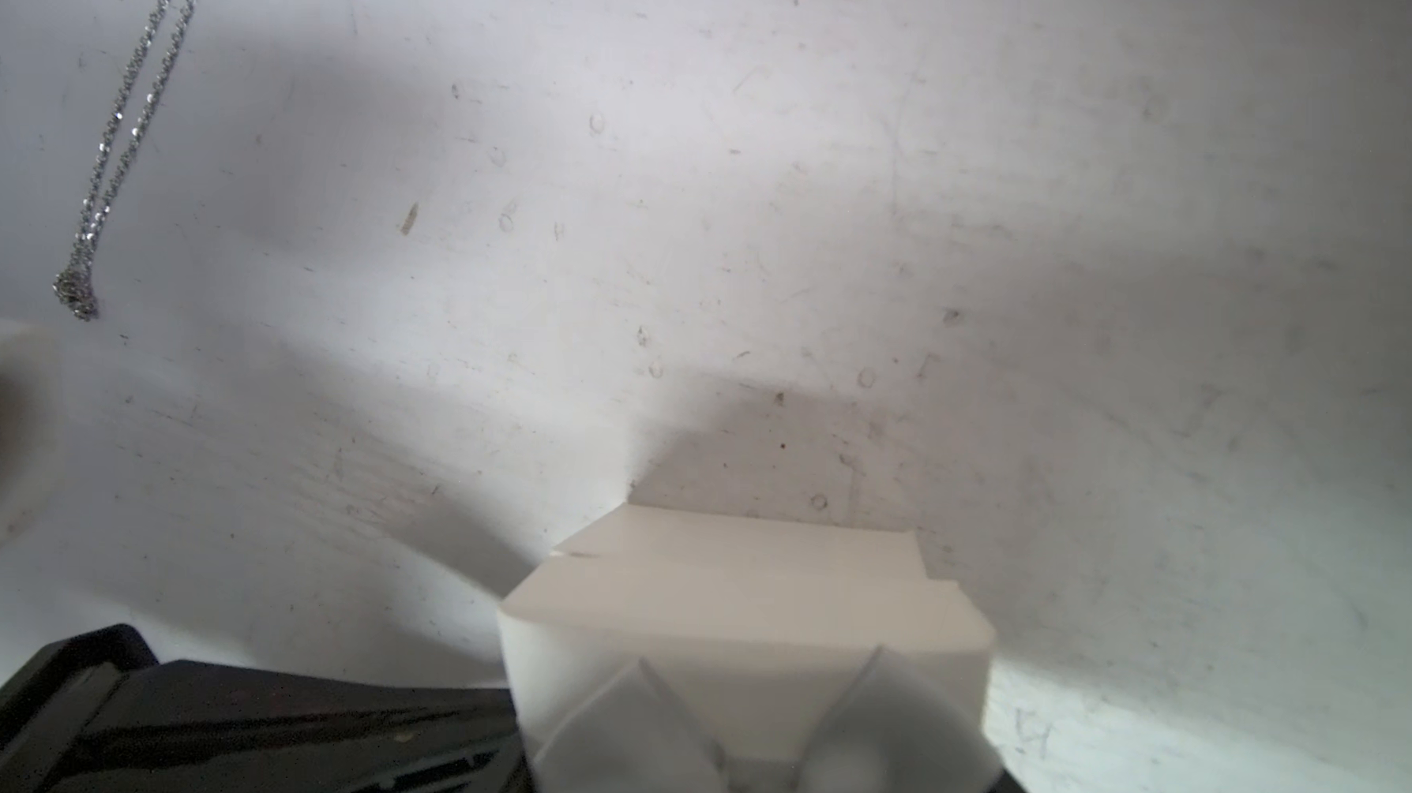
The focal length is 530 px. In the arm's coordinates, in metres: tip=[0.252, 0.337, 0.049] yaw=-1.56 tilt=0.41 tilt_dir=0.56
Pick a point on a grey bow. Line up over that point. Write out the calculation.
Grey bow: at (892, 771)
Spot straight below the gripper: (748, 743)
Error right in the image: about 0.023 m
Error up in the image: about 0.013 m (measured in the arm's xy plane; from this camera angle, the point appears below the landing spot)
Image right, in the arm's axes = (cos(yaw), sin(yaw)) = (cos(-1.56), sin(-1.56)) = (0.011, -1.000)
Image up, in the arm's axes = (-sin(yaw), cos(yaw)) = (1.000, 0.011)
Move = error right * image right + error up * image up = 0.023 * (0.011, -1.000) + 0.013 * (1.000, 0.011) = (0.013, -0.023) m
New position = tip + move = (0.252, 0.337) + (0.013, -0.023) = (0.265, 0.314) m
Distance to move = sqrt(0.013^2 + (-0.023)^2) = 0.026 m
Lined up to begin with (within 0.02 m)? 0.026 >= 0.02, so no
